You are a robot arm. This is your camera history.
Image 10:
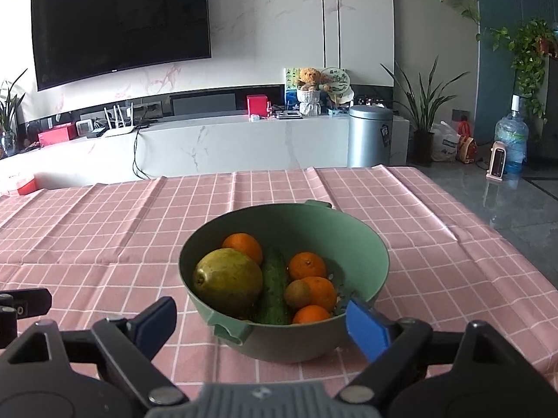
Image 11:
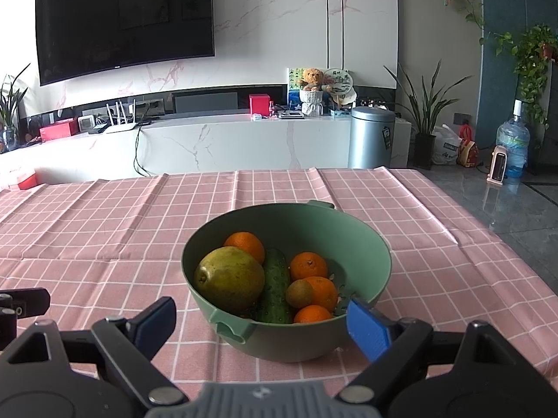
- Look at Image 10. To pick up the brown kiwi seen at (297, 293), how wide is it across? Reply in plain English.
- Somewhere near 25 millimetres.
